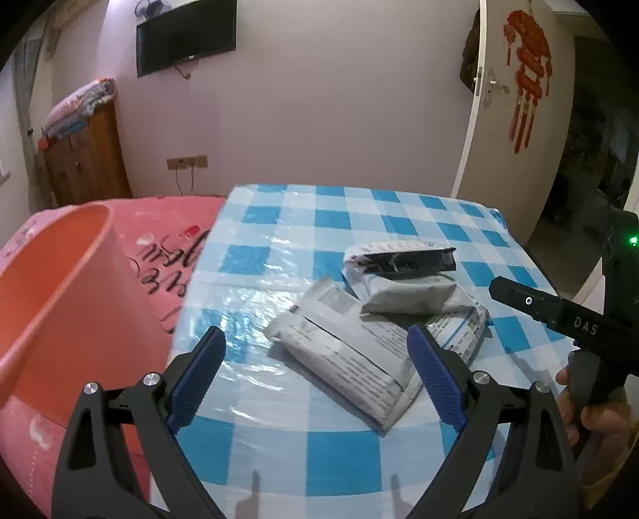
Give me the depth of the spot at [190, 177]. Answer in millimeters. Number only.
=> 1511
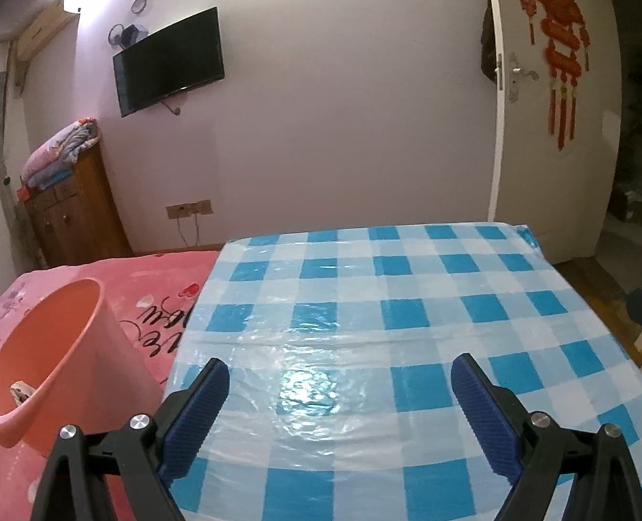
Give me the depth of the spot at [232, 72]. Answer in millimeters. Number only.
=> 1229
